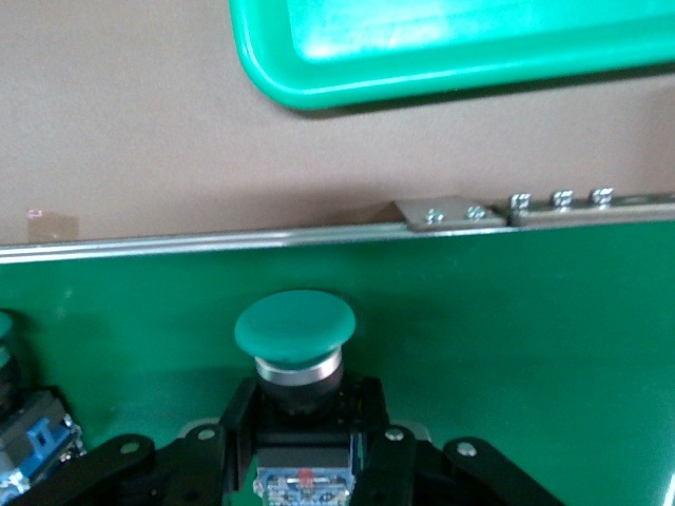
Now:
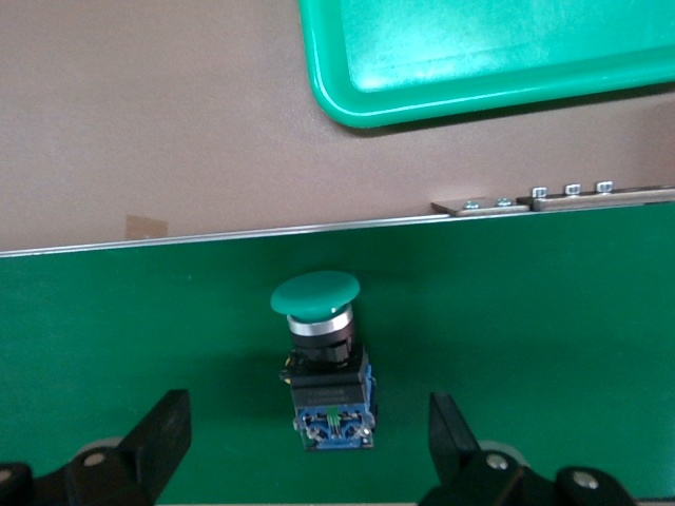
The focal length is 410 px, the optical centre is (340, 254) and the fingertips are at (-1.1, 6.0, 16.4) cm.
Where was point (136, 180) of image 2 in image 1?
[35, 167]
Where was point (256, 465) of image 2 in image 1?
out of view
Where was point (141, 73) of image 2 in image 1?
[29, 28]
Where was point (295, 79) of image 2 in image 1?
[226, 43]
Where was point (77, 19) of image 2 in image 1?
out of view
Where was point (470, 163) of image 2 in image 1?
[442, 154]
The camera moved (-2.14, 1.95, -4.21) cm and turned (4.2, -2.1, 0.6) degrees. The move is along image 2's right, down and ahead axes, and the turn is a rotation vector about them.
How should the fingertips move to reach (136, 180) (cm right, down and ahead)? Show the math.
Match in image 1: (35, 167)
Lens distortion: small
Without the rotation = (35, 167) rotated by (-4.2, 2.1, -0.6) degrees = (61, 203)
Shift in x = 61 - 136 = -75 px
Pixels from centre = 61 - 340 = -279 px
Depth = (focal length × move right - pixels from centre × move ahead) / shift = (410 × (-2.14) - (-279) × (-4.21)) / (-75) = (-877.4 - 1174.59) / (-75) = -2051.99 / (-75) = 27.4 cm
Right of the camera = (x - centre x) × depth / focal length = (136 - 340) × 27.4 / 410 = -13.6 cm
Down from the camera = (y - centre y) × depth / focal length = (180 - 254) × 27.4 / 410 = -4.9 cm
From the fingertips = (right, down, depth) - fingertips = (-13.6, -4.9, 27.4) - (-1.1, 6.0, 16.4) = (-12.5, -10.9, 11.0) cm
Between the fingers? no
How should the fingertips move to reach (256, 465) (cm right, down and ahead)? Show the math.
Match in image 1: out of view, so can't triangulate
Estimated depth ≈ 21.7 cm
Right of the camera = (x - centre x) × depth / focal length = (256 - 340) × 21.7 / 410 = -4.4 cm
Down from the camera = (y - centre y) × depth / focal length = (465 - 254) × 21.7 / 410 = 11.2 cm
From the fingertips = (right, down, depth) - fingertips = (-4.4, 11.2, 21.7) - (-1.1, 6.0, 16.4) = (-3.3, 5.2, 5.3) cm
Between the fingers? no
